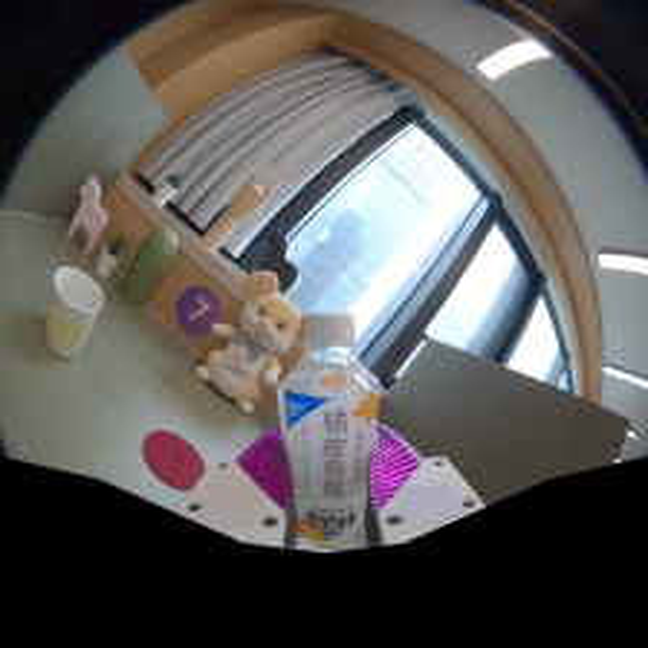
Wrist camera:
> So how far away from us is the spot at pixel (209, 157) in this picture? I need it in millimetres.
About 708 millimetres
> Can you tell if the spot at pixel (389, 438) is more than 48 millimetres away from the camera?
Yes
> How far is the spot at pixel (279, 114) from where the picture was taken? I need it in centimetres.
About 74.8 centimetres
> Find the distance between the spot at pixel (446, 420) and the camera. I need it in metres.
About 0.406 metres
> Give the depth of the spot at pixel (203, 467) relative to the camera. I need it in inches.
About 10.3 inches
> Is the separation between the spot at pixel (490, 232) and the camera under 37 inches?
No
